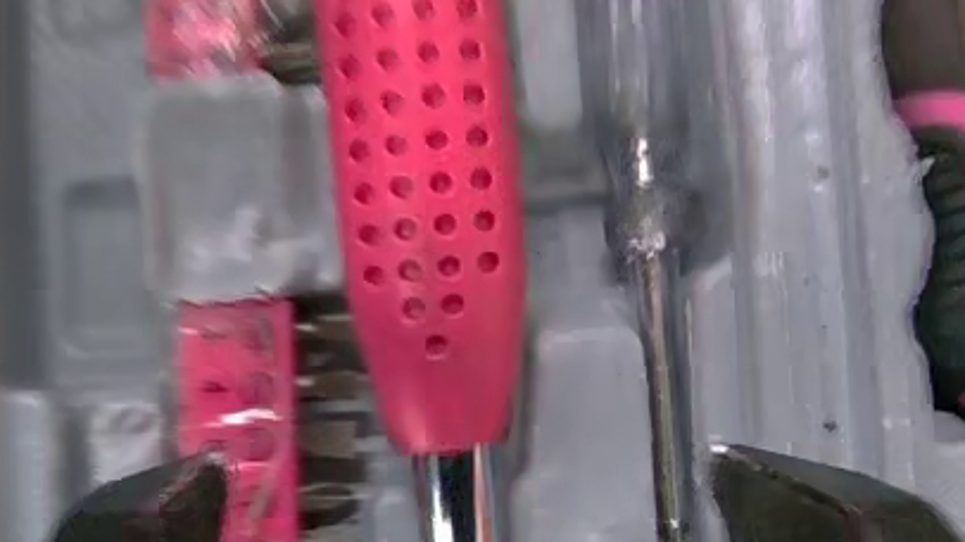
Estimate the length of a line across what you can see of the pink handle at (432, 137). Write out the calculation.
Real span ≈ 2.3 cm
Edges: (333, 148), (515, 129)
Span in the image = √((515 - 333)² + (148 - 129)²) = 183 px
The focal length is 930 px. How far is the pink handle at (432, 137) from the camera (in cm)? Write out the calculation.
Distance = focal length × real span / span in the image = 930 × 2.3 / 183 = 11.7 cm
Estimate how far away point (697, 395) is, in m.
0.124
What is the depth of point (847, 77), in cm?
12.1
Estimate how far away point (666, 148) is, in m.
0.127
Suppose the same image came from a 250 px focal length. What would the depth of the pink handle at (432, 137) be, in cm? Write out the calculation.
Distance = focal length × real span / span in the image = 250 × 2.3 / 183 = 3.1 cm
